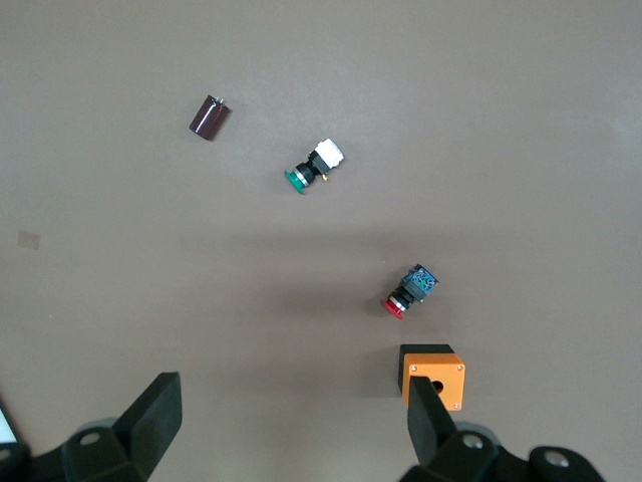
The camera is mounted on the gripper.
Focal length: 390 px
Estimate the camera's range to the surface at x=520, y=262. (Unit: centimeters) A rough figure will do. Spell it out. Fifty-seven centimetres
In the actual world, the surface at x=61, y=77 is how far from the surface at x=99, y=74, in centimeters? A rough figure will do. Spell it out. Five centimetres
From where this photo was taken, how far away is the surface at x=67, y=428, in centimeters? A rough figure will do. Spell it out. Sixty-one centimetres
How far away from the viewer does the surface at x=414, y=236 sit, in centimeters? A rough figure will do. Spell it out. Fifty-six centimetres
Find the distance between the surface at x=150, y=139 and the surface at x=520, y=262. (Unit: centimeters) A rough figure will do. Spell it out. Fifty-five centimetres
Estimate depth: the surface at x=99, y=74. (Unit: centimeters) A rough figure will do. Spell it out. Fifty-one centimetres
Under 90 centimetres from the camera, the surface at x=561, y=141? Yes or no? Yes
how far between the surface at x=67, y=428 and the surface at x=561, y=141
(Unit: centimeters) A rough figure will do. Spell it out. Eighty-six centimetres
